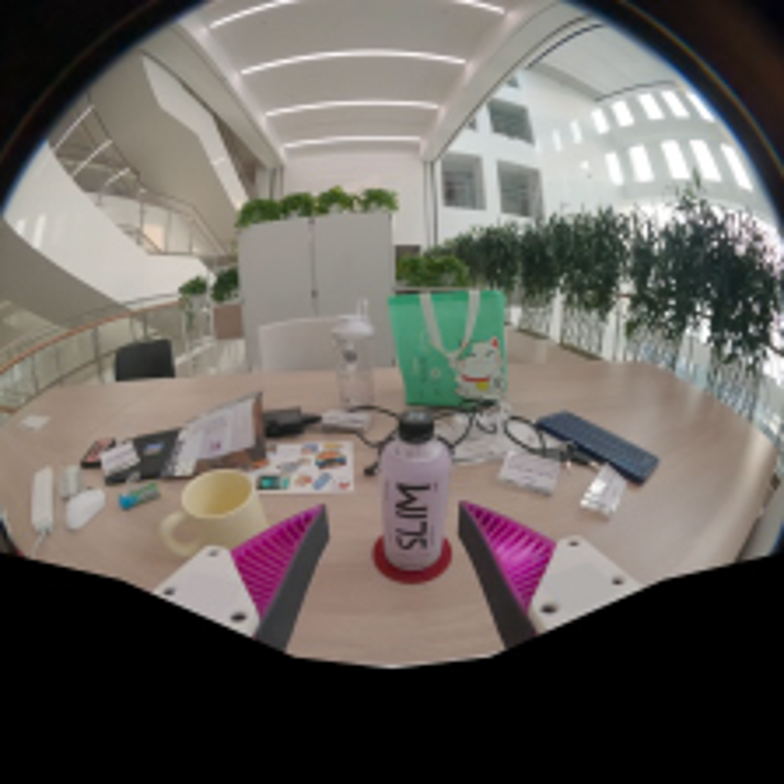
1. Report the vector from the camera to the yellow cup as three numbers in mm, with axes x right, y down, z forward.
(-168, 126, 252)
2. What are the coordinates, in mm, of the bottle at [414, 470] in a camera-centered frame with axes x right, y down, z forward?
(17, 67, 250)
